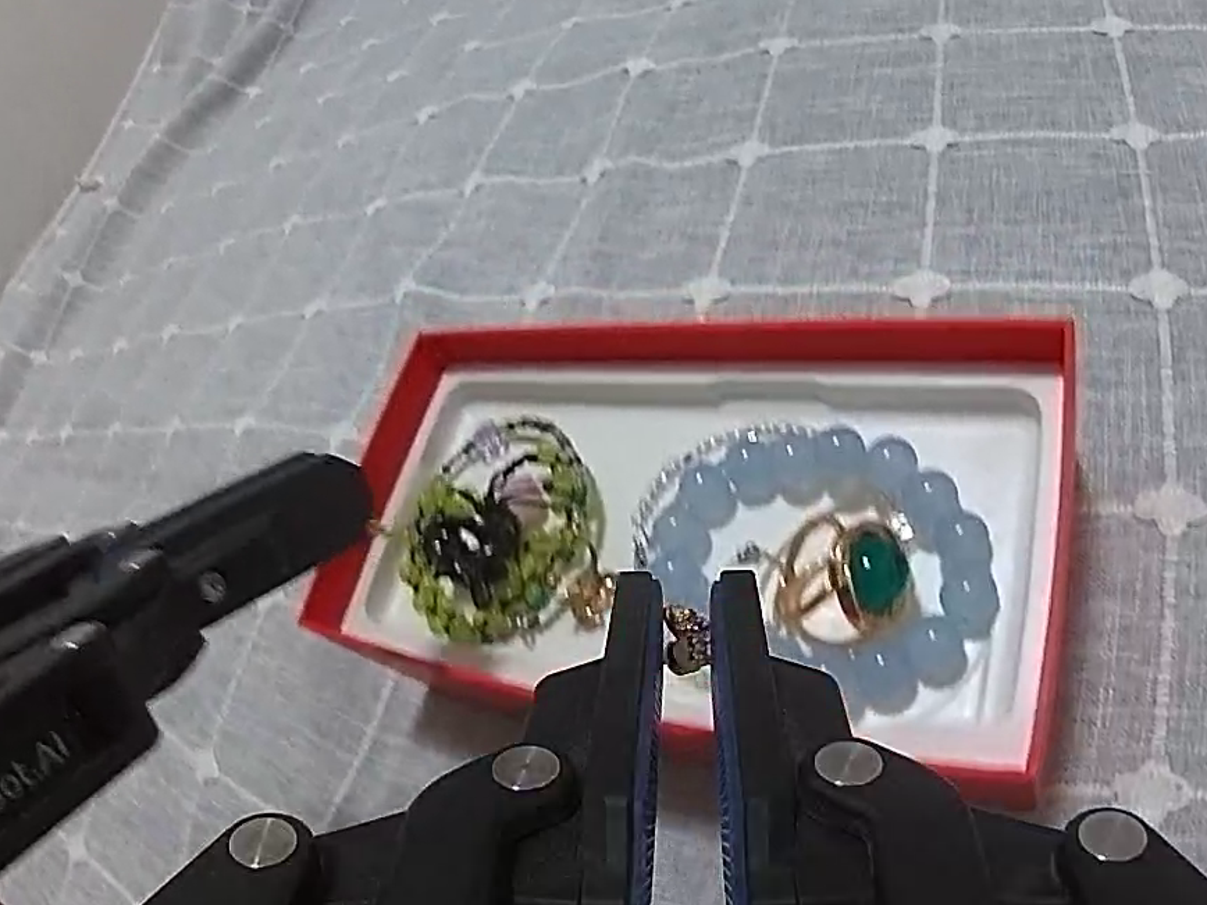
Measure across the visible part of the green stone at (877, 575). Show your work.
Actual size ≈ 1.7 cm
Edges: (868, 526), (885, 613)
Apparent size = √((885 - 868)² + (613 - 526)²) = 89 px
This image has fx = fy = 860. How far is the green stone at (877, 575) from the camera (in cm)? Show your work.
Distance = focal length · actual size / apparent size = 860 · 1.7 / 89 = 16.4 cm
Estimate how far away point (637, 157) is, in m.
0.35
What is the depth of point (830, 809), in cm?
7.2
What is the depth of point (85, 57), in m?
1.36
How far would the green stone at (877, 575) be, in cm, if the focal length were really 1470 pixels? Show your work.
Distance = focal length · actual size / apparent size = 1470 · 1.7 / 89 = 28.1 cm
